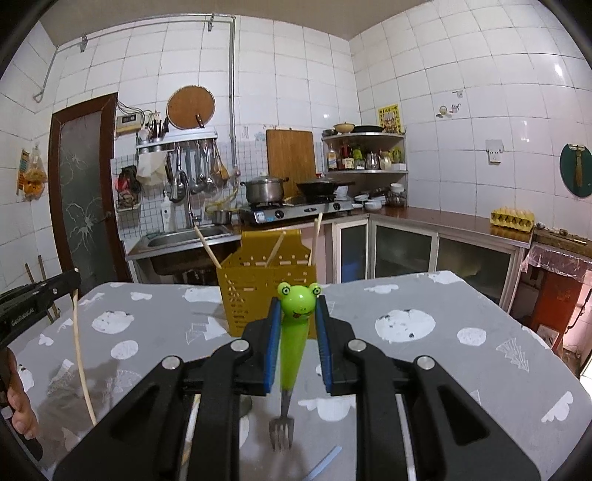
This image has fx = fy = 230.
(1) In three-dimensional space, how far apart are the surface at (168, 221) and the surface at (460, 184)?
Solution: 213.3 cm
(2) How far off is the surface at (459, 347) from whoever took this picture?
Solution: 26.0 cm
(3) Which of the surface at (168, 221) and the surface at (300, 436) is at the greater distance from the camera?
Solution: the surface at (168, 221)
